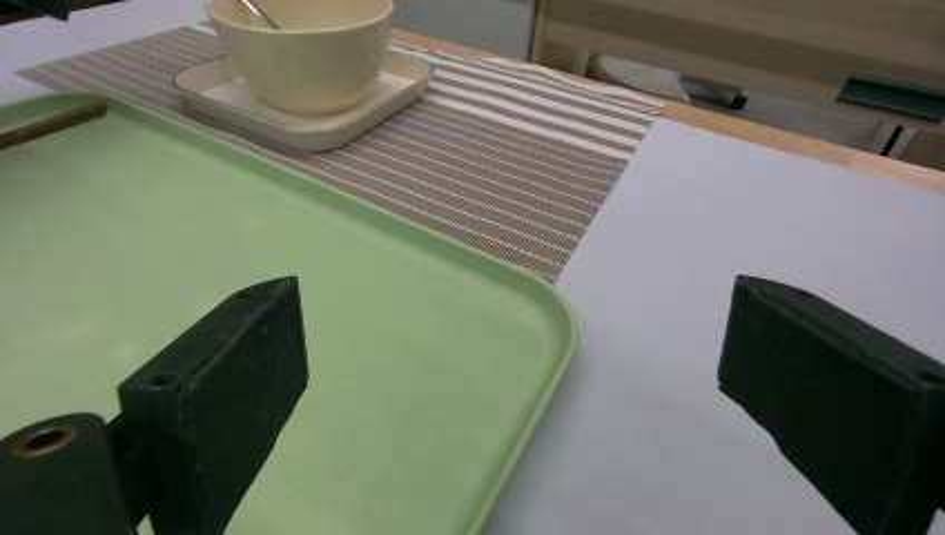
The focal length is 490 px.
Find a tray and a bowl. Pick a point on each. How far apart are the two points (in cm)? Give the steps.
Tray: pixel (152, 217), depth ≈ 25.1 cm
Bowl: pixel (306, 63), depth ≈ 29.6 cm
Difference in the image plane ≈ 11.9 cm
Depth difference = 29.6 − 25.1 = 4.5 cm
Straight-line distance = √(difference in the image plane² + depth difference²) = √(11.9² + 4.5²) = 12.7 cm
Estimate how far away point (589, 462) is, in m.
0.17
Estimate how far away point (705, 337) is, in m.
0.22
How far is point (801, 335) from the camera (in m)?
0.08
